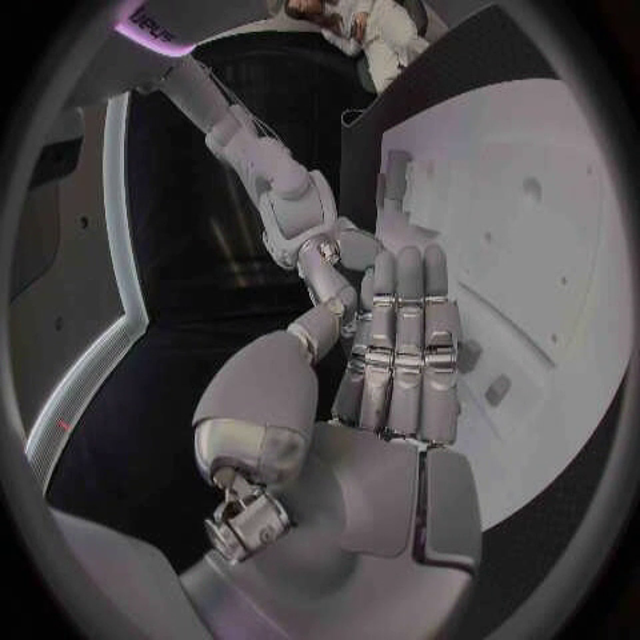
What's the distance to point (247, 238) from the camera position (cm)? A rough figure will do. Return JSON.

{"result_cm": 113}

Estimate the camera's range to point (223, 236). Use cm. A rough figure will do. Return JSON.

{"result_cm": 108}

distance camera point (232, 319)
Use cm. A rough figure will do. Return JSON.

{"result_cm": 152}

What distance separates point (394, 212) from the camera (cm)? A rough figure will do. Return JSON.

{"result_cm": 27}

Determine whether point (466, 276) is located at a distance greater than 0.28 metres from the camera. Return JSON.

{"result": false}

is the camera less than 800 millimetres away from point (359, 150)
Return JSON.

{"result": true}

